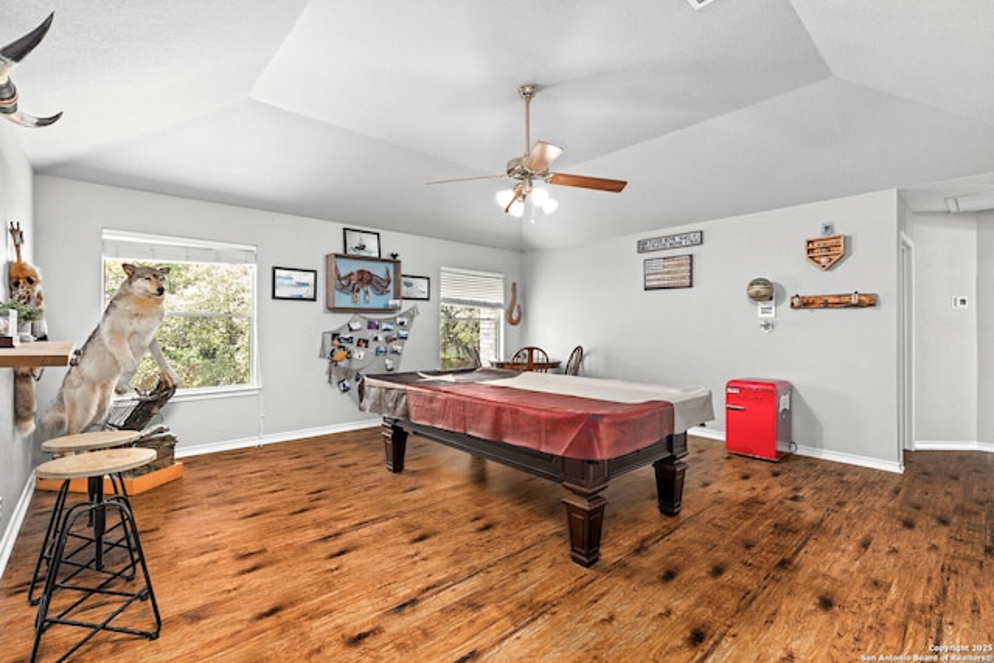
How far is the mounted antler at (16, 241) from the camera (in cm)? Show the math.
Opposite edges: (12, 221), (22, 262)
Physical span ≈ 24.5 cm
Span in the image = √((22 - 12)² + (262 - 221)²) = 42 px
Focal length ≈ 460 px
Distance = focal length · physical span / span in the image = 460 · 24.5 / 42 = 268.3 cm
